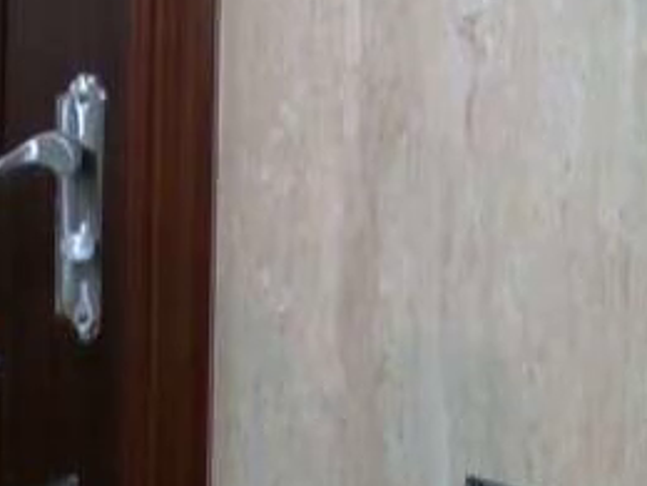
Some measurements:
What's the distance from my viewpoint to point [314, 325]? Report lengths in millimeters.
About 502 millimeters.
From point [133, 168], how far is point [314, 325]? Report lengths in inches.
About 5.3 inches.
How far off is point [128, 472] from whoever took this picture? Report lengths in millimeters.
About 485 millimeters.
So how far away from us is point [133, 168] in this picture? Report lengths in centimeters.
About 49.2 centimeters.
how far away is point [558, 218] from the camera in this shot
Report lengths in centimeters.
About 49.7 centimeters.
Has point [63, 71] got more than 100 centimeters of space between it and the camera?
No.
